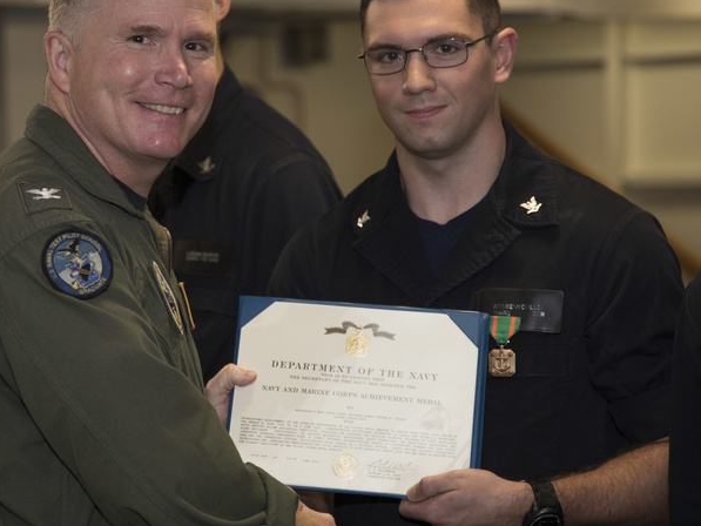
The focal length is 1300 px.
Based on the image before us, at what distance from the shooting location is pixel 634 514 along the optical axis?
2.29 metres

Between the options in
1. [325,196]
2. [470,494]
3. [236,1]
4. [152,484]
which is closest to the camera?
[152,484]

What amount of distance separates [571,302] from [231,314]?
863mm

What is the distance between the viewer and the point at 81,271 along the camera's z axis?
1.74 meters

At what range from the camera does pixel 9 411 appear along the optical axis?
1.79 metres

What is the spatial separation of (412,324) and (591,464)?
0.41m

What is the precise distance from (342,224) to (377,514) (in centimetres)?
57

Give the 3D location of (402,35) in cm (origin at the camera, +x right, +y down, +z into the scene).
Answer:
(10, -42, 241)

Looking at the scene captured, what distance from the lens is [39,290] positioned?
172 centimetres

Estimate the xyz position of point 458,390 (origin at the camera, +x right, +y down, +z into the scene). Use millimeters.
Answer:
(187, 221, 2260)

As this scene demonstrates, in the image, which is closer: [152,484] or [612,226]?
[152,484]

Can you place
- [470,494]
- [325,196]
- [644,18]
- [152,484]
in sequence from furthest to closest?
[644,18], [325,196], [470,494], [152,484]

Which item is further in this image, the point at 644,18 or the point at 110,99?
the point at 644,18

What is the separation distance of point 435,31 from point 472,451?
770 mm

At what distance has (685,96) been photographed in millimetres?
8951

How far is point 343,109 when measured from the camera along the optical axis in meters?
9.38

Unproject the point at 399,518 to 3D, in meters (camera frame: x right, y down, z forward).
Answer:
(0.09, 0.46, 2.33)

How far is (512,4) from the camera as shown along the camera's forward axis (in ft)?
21.8

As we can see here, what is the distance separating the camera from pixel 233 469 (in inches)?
71.9

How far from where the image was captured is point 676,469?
7.27ft

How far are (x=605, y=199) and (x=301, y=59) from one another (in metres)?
7.04

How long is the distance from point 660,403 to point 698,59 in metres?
6.99
